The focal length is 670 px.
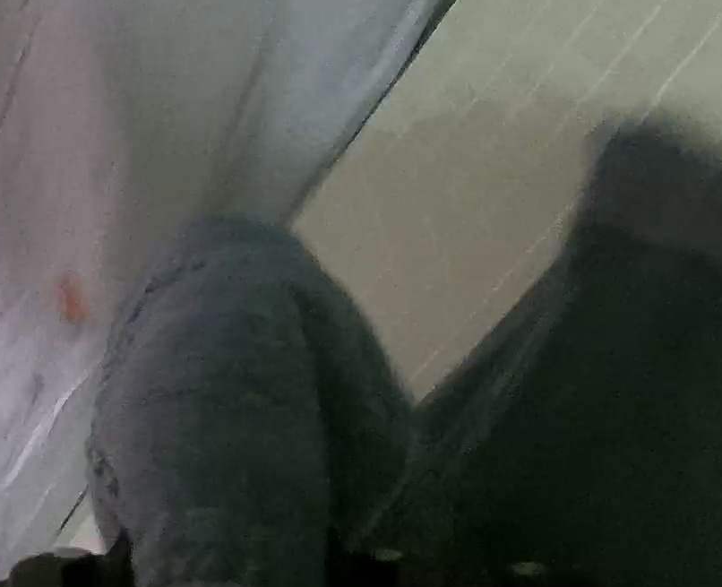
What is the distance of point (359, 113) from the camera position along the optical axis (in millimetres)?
506

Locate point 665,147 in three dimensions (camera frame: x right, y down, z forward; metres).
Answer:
(0.123, -0.059, 0.244)

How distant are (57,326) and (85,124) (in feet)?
0.673

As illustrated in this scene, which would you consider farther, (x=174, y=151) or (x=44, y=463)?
(x=44, y=463)

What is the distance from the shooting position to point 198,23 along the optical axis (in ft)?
1.465

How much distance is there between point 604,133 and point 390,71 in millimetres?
252

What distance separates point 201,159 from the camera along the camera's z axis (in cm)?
51.8

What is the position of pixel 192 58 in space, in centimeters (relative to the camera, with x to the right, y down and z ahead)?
(-11.8, -17.5, 46.3)

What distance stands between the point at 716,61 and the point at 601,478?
180 millimetres

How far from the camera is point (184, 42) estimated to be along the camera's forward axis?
0.453m

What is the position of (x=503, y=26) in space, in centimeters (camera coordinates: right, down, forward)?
(9.4, -16.6, 39.0)

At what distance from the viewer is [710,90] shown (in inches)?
9.52

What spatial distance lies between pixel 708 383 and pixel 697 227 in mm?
56

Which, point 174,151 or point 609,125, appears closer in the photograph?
point 609,125

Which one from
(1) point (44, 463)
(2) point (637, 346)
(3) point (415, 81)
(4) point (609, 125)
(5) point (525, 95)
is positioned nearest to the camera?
(2) point (637, 346)

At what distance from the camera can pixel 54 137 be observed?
18.29 inches

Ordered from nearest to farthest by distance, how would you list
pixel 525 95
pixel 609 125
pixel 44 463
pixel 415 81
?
pixel 609 125, pixel 525 95, pixel 415 81, pixel 44 463

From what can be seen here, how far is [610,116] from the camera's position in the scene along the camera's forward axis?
0.938 ft

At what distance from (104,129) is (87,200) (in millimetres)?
66

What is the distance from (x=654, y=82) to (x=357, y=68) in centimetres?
27.7

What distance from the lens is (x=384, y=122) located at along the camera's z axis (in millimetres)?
467

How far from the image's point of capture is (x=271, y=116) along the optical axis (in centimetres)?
51.3

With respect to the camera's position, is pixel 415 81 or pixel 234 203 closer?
pixel 415 81
